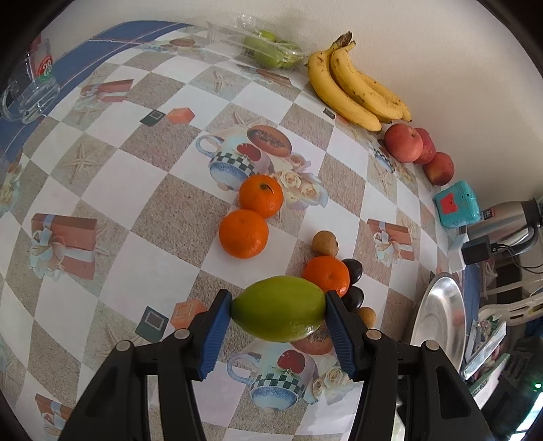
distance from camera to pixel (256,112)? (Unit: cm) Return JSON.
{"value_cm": 22.1}
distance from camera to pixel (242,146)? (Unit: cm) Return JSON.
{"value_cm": 20.1}
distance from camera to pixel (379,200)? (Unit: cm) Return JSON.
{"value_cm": 25.8}
